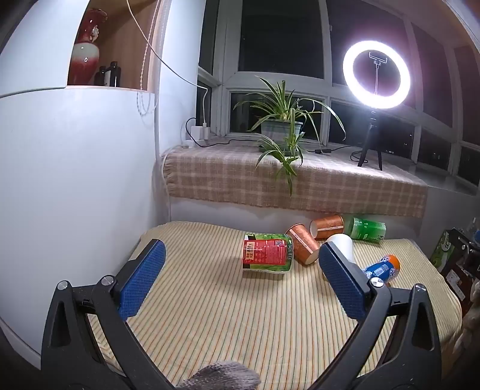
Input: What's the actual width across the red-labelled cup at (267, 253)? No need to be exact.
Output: approx. 9 centimetres
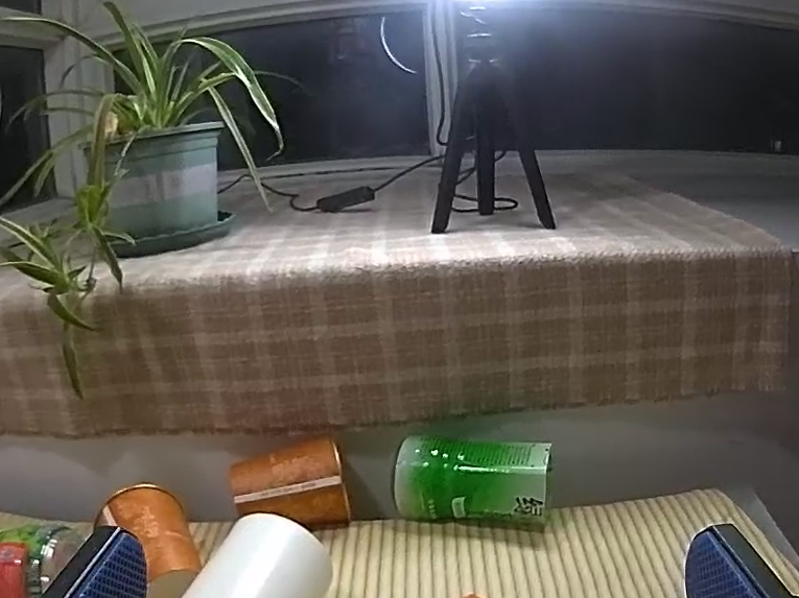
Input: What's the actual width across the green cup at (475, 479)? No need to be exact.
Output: approx. 6 centimetres
